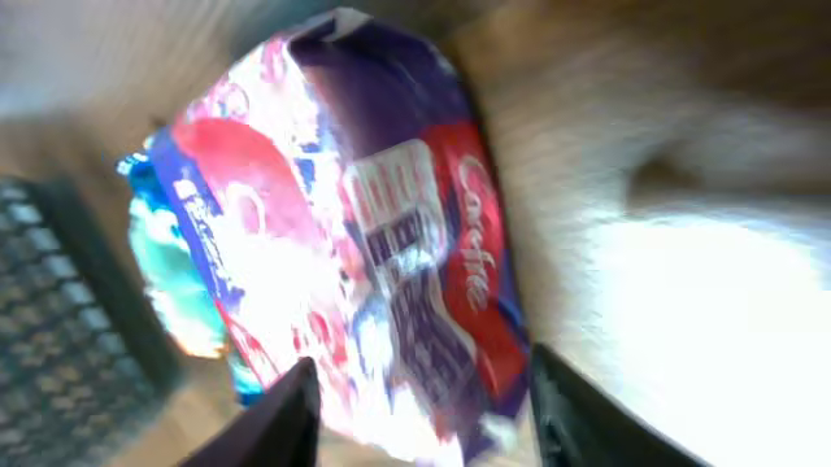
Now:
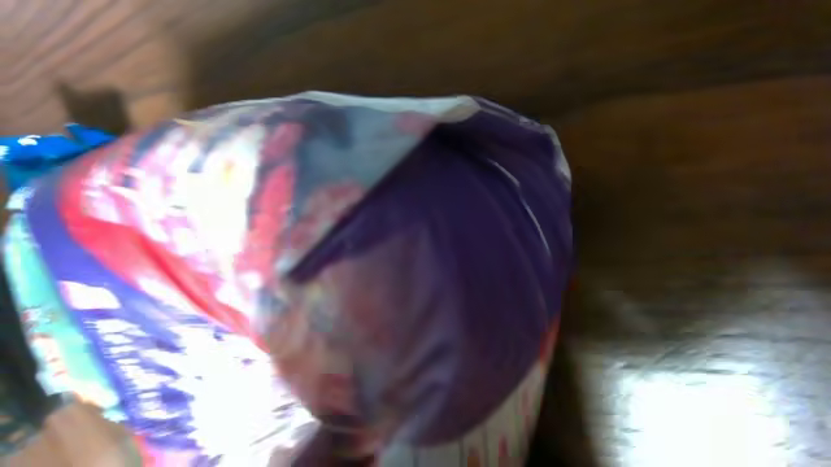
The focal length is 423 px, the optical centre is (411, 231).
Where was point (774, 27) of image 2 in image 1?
out of view
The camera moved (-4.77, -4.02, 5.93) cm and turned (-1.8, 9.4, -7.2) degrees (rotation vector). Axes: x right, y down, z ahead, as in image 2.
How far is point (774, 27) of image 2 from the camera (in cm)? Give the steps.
Match in image 1: out of view, so can't triangulate
Depth by eye ≈ 5.4 cm
